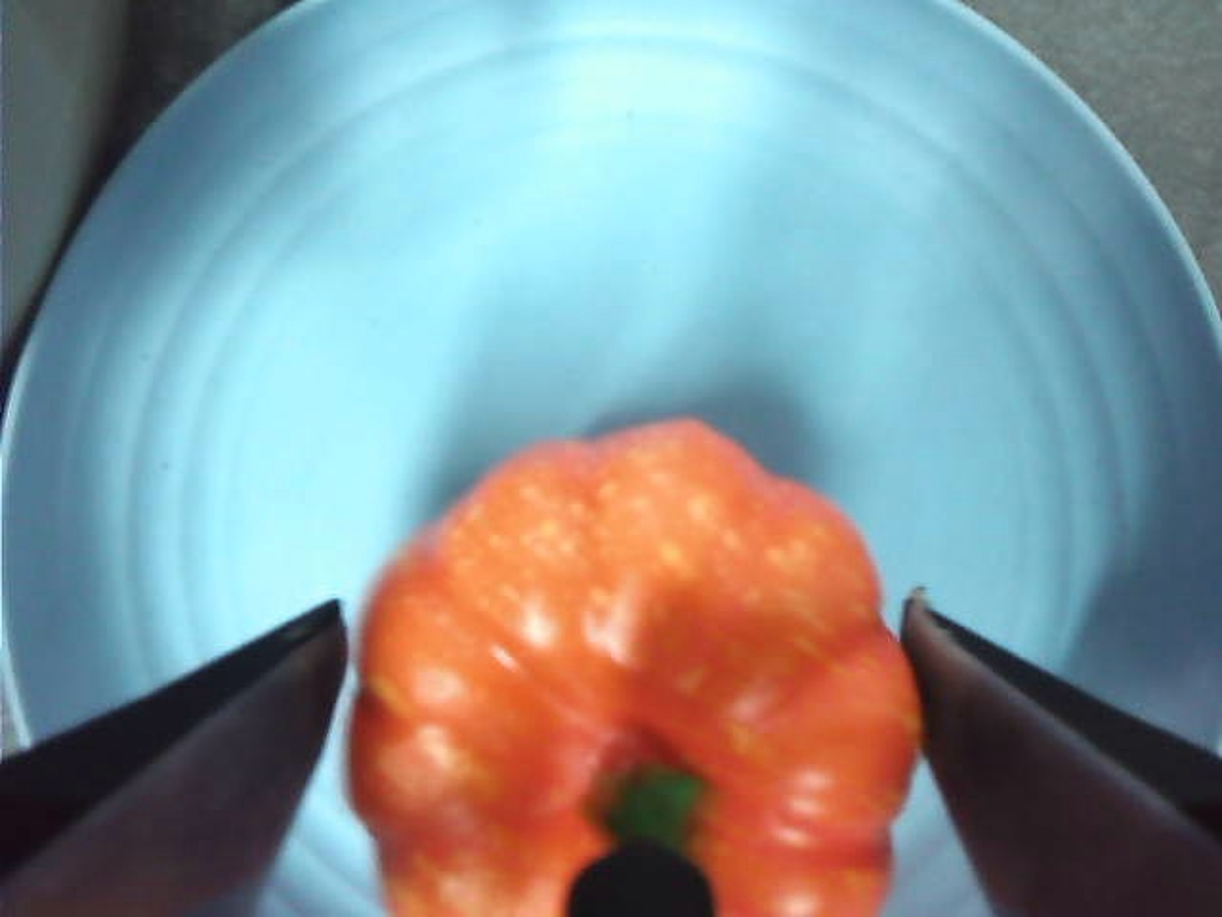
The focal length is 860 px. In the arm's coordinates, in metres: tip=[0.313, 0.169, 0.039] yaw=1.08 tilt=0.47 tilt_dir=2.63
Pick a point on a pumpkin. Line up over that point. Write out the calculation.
Pumpkin: at (642, 574)
Spot straight below the gripper: (625, 622)
Error right in the image ≈ 0.002 m
Error up in the image ≈ 0.008 m
Image right, in the arm's axes = (cos(yaw), sin(yaw)) = (cos(1.08), sin(1.08)) = (0.471, 0.882)
Image up, in the arm's axes = (-sin(yaw), cos(yaw)) = (-0.882, 0.471)
Move = error right × image right + error up × image up = 0.002 × (0.471, 0.882) + 0.008 × (-0.882, 0.471) = (-0.006, 0.006) m
New position = tip + move = (0.313, 0.169) + (-0.006, 0.006) = (0.307, 0.175) m
Length of the move = √((-0.006)² + 0.006²) = 0.008 m
Lined up to begin with (within 0.02 m)? 0.008 < 0.02, so yes
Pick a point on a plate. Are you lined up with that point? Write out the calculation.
Plate: at (571, 232)
Spot straight below the gripper: (625, 622)
Error right in the image ≈ -0.010 m
Error up in the image ≈ 0.071 m
Image right, in the arm's axes = (cos(yaw), sin(yaw)) = (cos(1.08), sin(1.08)) = (0.471, 0.882)
Image up, in the arm's axes = (-sin(yaw), cos(yaw)) = (-0.882, 0.471)
Move = error right × image right + error up × image up = -0.010 × (0.471, 0.882) + 0.071 × (-0.882, 0.471) = (-0.067, 0.025) m
New position = tip + move = (0.313, 0.169) + (-0.067, 0.025) = (0.246, 0.194) m
Length of the move = √((-0.067)² + 0.025²) = 0.072 m
Lined up (within 0.02 m)? 0.072 ≥ 0.02, so no
